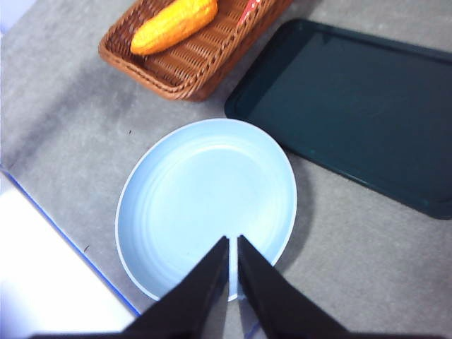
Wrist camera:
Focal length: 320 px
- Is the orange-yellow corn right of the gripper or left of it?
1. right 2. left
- 2
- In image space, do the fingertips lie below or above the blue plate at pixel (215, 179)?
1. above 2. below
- 2
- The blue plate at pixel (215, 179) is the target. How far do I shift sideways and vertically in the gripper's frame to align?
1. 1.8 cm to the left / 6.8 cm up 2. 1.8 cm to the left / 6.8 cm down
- 2
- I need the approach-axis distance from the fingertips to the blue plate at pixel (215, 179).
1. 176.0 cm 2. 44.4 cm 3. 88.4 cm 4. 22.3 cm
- 4
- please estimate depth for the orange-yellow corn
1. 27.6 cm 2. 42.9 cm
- 2
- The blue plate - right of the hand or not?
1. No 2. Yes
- 1
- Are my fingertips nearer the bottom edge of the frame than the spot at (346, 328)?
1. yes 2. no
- 2
